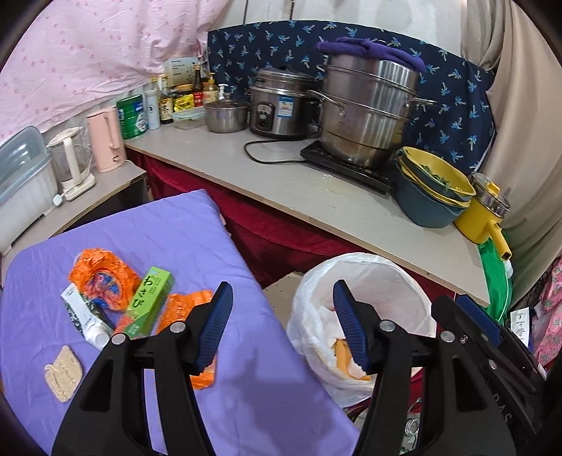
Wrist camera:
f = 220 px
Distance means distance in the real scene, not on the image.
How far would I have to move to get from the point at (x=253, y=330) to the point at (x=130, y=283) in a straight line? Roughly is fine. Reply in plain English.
The distance is about 21 cm.

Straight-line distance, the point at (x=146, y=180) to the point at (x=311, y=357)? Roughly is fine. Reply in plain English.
Around 74 cm, point to point.

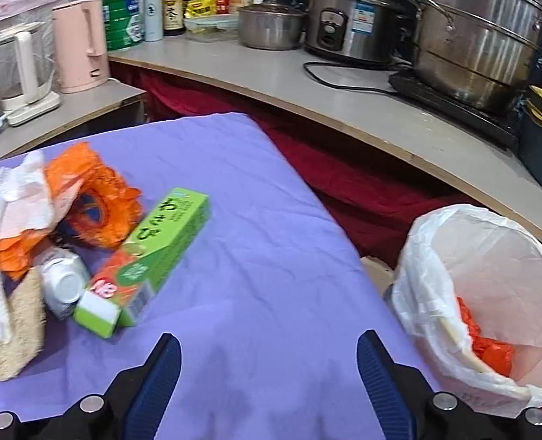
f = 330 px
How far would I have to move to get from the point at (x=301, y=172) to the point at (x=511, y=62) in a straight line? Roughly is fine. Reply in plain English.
The distance is about 47 cm.

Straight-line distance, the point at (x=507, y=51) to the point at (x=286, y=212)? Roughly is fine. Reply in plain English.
Around 51 cm, point to point.

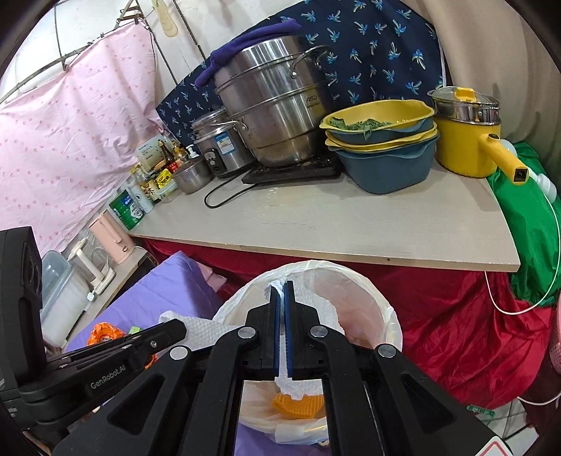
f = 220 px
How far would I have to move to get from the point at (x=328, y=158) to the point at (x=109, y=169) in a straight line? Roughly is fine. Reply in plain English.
The distance is about 113 cm.

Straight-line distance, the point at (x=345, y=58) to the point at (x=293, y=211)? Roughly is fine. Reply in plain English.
Around 61 cm, point to point.

